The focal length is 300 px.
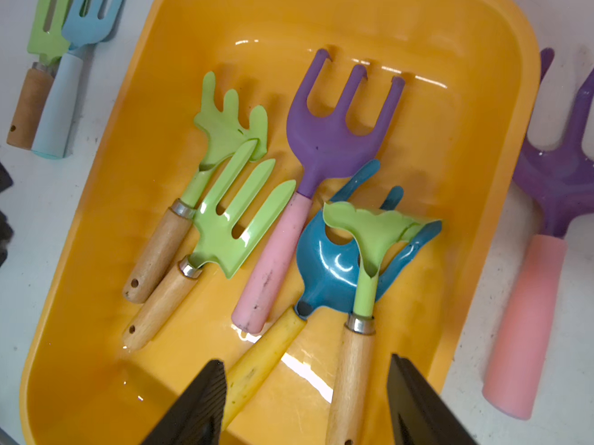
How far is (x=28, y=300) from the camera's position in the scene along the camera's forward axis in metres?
0.331

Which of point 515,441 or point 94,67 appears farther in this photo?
point 94,67

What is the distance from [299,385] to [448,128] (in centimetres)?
21.1

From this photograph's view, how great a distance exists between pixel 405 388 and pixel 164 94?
264 millimetres

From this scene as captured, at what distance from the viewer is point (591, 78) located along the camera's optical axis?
0.183m

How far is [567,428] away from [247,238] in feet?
0.796

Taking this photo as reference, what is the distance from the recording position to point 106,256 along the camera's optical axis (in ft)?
0.845

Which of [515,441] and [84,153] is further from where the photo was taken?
[84,153]

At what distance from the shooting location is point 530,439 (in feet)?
0.626

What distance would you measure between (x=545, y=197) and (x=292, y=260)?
18.0 centimetres

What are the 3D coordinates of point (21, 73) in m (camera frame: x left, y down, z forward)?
(0.322, -0.165, 0.362)

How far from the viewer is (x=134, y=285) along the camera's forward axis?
273mm

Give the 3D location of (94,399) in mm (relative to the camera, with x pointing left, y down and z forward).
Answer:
(167, 135, 267)

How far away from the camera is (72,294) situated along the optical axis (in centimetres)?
24.3

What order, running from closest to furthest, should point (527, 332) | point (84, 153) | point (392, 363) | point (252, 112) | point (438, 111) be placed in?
point (392, 363)
point (527, 332)
point (438, 111)
point (252, 112)
point (84, 153)

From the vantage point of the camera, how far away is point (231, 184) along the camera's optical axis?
26.4cm

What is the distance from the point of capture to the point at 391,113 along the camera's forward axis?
217mm

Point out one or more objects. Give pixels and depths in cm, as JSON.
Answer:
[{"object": "handles", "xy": [348, 383], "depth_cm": 21.1}]
